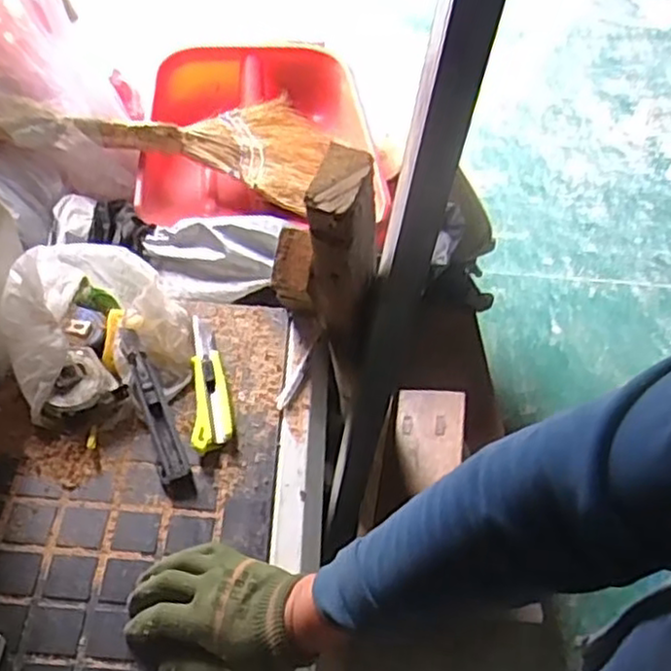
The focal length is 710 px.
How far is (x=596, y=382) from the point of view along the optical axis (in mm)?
1965

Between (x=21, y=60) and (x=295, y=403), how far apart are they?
93.1 cm

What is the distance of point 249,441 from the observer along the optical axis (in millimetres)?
731

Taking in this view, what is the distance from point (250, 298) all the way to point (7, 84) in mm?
607

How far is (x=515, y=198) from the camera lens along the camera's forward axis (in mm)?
2669

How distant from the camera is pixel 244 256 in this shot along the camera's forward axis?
3.806 feet

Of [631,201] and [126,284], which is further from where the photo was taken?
[631,201]

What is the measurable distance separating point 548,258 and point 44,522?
2082 mm

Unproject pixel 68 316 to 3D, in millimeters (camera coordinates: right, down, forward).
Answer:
(-300, -19, 787)

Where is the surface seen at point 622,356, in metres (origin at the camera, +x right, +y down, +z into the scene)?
(0.820, 0.072, 2.089)

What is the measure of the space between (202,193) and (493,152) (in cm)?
166.1

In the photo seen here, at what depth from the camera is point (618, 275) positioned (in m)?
2.421

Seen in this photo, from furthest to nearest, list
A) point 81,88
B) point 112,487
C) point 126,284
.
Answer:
point 81,88 > point 126,284 > point 112,487

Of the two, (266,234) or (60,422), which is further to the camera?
(266,234)

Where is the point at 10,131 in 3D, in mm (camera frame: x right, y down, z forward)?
(-552, -337, 1223)

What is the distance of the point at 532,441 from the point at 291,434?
37.1 cm

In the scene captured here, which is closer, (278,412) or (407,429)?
(278,412)

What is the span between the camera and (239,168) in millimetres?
1389

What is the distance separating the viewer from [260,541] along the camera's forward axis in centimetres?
66.7

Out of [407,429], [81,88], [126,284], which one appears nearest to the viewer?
[126,284]

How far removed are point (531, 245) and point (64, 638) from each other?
2159 millimetres

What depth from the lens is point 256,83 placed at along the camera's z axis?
66.06 inches

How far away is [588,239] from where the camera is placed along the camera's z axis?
100.45 inches
